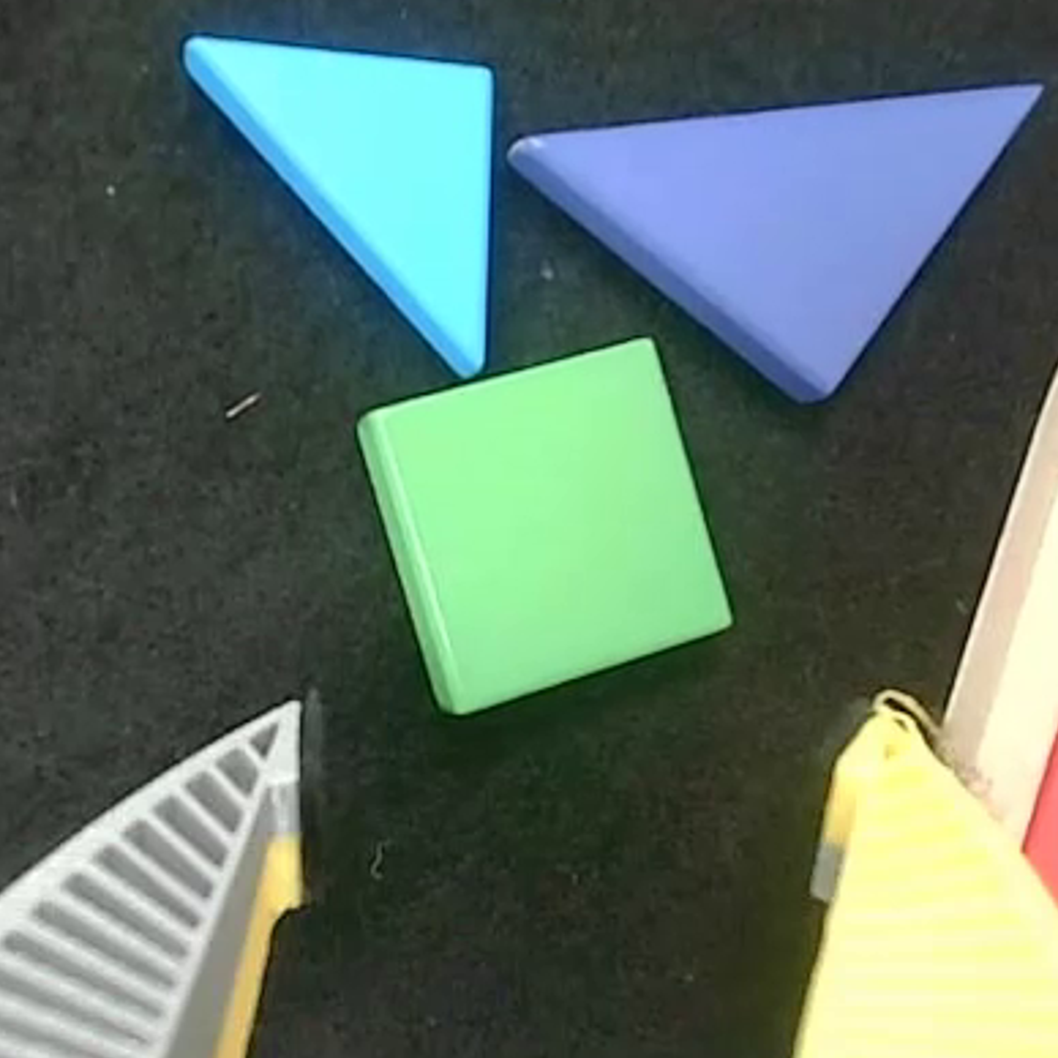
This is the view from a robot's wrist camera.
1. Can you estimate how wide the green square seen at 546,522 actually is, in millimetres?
Looks like 35 mm.
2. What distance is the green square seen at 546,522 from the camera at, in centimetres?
About 13.9 cm.
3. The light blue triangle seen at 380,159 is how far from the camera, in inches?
The depth is 5.4 in.
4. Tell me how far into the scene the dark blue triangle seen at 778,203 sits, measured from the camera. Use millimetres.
Approximately 144 mm.
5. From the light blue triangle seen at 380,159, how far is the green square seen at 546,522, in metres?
They're about 0.044 m apart.
